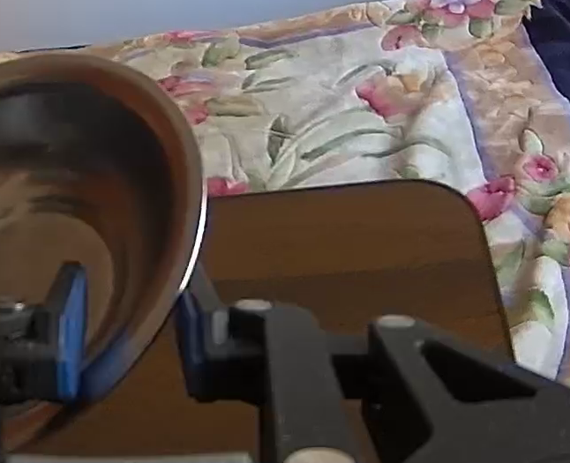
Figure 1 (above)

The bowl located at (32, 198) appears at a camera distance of 18.5 cm.
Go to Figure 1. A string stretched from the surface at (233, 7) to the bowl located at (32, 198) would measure 201.6 cm.
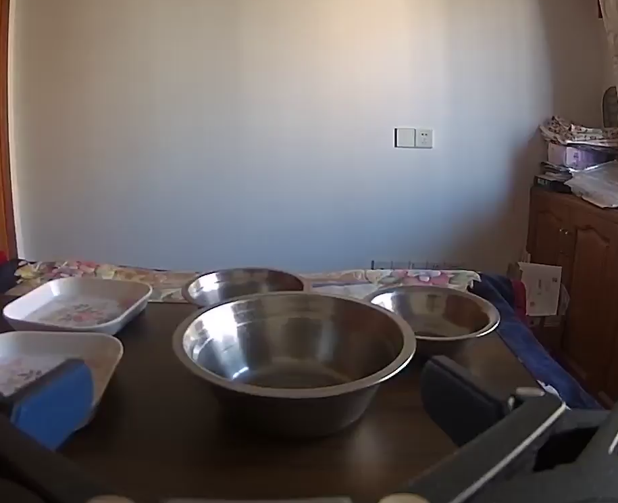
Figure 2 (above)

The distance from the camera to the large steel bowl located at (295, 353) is 42.8 cm.
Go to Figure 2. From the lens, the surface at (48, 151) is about 223.1 cm away.
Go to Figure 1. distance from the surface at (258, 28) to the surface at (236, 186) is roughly 55.7 cm
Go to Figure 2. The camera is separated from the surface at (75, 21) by 209.0 cm.
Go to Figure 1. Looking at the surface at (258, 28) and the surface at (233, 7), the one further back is the surface at (233, 7).
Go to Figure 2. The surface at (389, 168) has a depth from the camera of 226.1 cm.
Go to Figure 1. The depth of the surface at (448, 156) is 89.6 cm.
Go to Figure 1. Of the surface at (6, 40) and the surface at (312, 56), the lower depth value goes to the surface at (312, 56).
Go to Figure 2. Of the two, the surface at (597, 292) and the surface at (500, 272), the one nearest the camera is the surface at (597, 292).
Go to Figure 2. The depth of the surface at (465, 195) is 228.4 cm.
